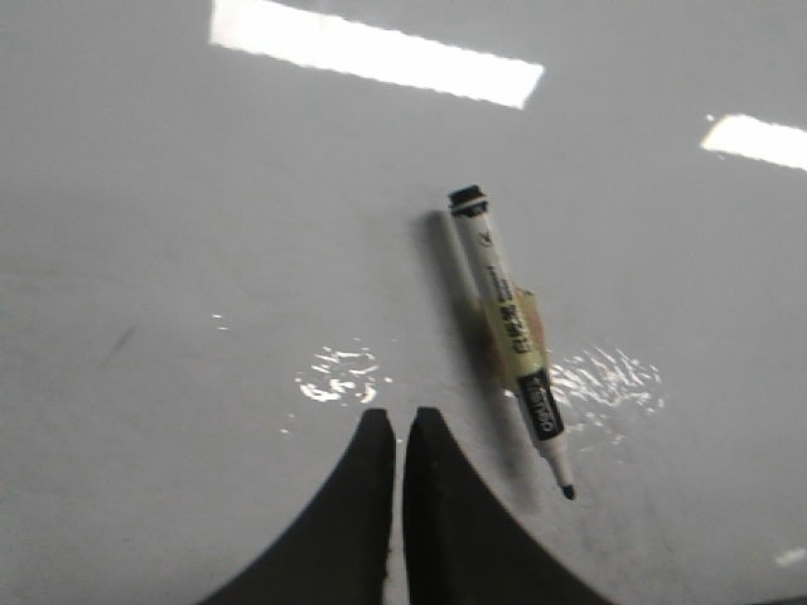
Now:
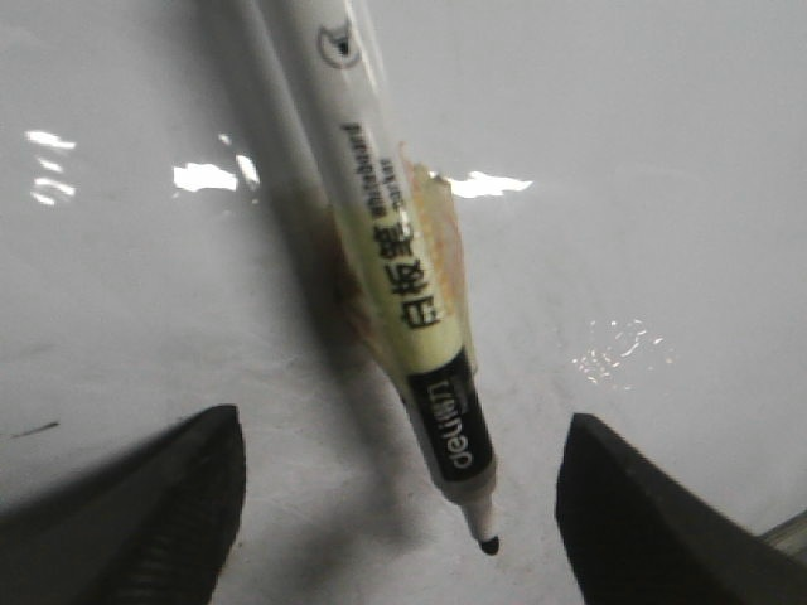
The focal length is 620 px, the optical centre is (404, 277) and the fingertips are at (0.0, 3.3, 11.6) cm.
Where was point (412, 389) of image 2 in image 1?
[519, 385]
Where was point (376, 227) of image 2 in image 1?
[500, 306]
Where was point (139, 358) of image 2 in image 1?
[399, 369]
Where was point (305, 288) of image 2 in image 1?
[468, 345]
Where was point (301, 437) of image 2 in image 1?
[466, 424]
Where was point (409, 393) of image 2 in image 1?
[518, 388]
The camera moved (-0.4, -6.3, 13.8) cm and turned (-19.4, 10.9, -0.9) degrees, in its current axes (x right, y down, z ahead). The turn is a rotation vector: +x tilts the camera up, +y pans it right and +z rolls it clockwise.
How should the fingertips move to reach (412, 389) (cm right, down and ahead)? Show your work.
Same point in image 1: (519, 385)
Lens distortion: small
With the camera's turn undone = (519, 385) rotated by (19.4, -10.9, 0.9) degrees = (399, 173)
Shift in y = 173 - 389 = -216 px
Pixels from centre = 173 - 277 = -104 px
Depth = (focal length * move down - pixels from centre * move ahead) / shift = (620 * (-6.3) - (-104) * 13.8) / (-216) = (-3906 - (-1435.2)) / (-216) = -2470.8 / (-216) = 11.4 cm
Right of the camera = (x - centre x) * depth / focal length = (412 - 404) * 11.4 / 620 = 0.1 cm
Down from the camera = (y - centre y) * depth / focal length = (389 - 277) * 11.4 / 620 = 2.1 cm
Offset = (right, down, depth) - fingertips = (0.1, 2.1, 11.4) - (0.0, 3.3, 11.6) = (0.1, -1.2, -0.2) cm
Between the fingers? maybe
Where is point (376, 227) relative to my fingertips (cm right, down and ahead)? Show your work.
Same point in image 1: (500, 306)
Lens distortion: small
With the camera's turn undone = (500, 306) rotated by (19.4, -10.9, 0.9) degrees = (383, 92)
Shift in y = 92 - 227 = -135 px
Pixels from centre = 92 - 277 = -185 px
Depth = (focal length * move down - pixels from centre * move ahead) / shift = (620 * (-6.3) - (-185) * 13.8) / (-135) = (-3906 - (-2553)) / (-135) = -1353 / (-135) = 10.0 cm
Right of the camera = (x - centre x) * depth / focal length = (376 - 404) * 10.0 / 620 = -0.5 cm
Down from the camera = (y - centre y) * depth / focal length = (227 - 277) * 10.0 / 620 = -0.8 cm
Offset = (right, down, depth) - fingertips = (-0.5, -0.8, 10.0) - (0.0, 3.3, 11.6) = (-0.5, -4.1, -1.6) cm
Between the fingers? no
